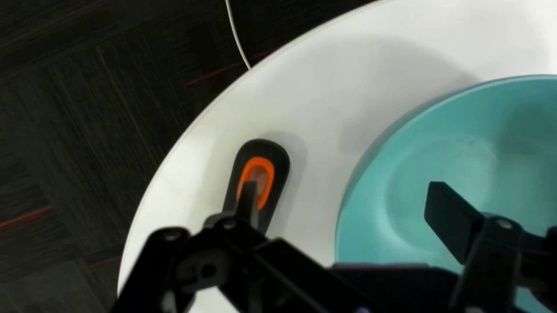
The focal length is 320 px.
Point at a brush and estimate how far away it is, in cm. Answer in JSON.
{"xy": [278, 182], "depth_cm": 21.2}
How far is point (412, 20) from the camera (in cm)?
20.2
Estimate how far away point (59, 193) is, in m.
1.073
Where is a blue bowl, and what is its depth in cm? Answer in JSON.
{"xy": [443, 156], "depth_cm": 22.9}
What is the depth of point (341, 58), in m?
0.211
